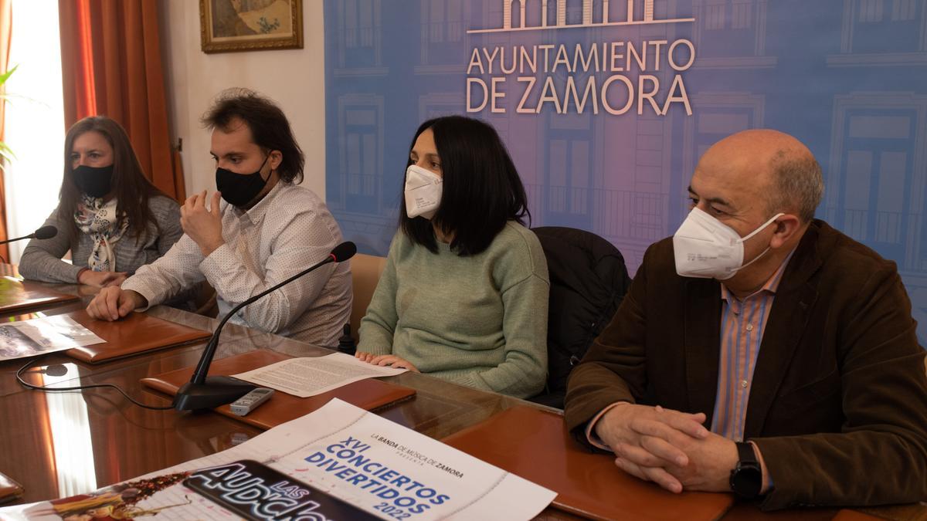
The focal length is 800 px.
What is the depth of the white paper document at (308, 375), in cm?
150.7
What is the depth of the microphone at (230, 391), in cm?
134.5
